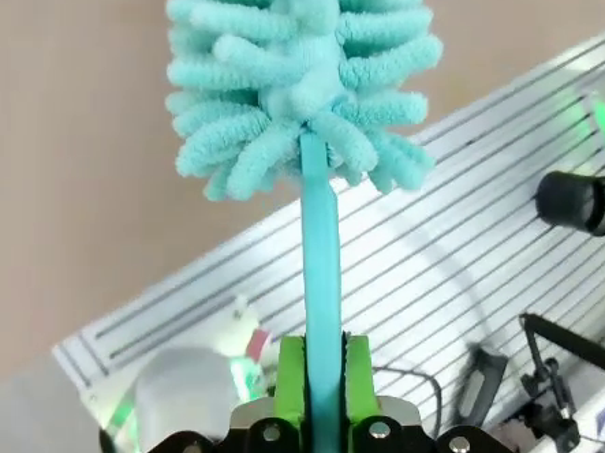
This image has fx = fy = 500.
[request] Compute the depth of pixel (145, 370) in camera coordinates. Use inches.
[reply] About 21.8 inches.
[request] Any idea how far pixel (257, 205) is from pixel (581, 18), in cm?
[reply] About 43.3 centimetres.
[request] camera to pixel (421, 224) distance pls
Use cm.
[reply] About 62.6 centimetres.
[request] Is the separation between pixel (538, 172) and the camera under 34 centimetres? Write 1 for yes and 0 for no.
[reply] 0
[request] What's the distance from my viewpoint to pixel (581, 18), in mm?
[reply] About 481 millimetres.
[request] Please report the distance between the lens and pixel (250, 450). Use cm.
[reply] About 9.8 centimetres.
